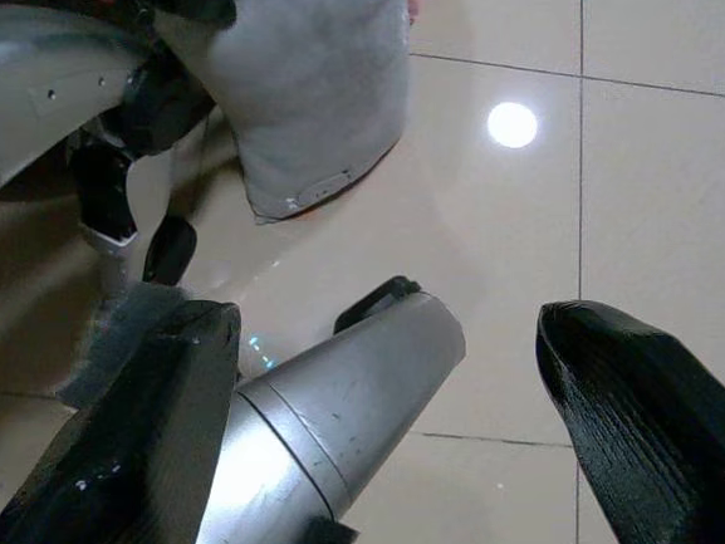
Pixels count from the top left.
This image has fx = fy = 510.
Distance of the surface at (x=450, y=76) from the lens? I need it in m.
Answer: approximately 0.755 m
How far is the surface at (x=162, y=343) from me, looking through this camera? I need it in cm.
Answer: approximately 7.3 cm
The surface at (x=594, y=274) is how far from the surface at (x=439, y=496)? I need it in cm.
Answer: approximately 37.0 cm
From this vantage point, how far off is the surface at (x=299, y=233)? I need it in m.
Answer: approximately 0.690 m
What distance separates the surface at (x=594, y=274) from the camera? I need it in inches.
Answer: approximately 28.3 in
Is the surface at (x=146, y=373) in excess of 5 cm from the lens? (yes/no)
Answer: yes
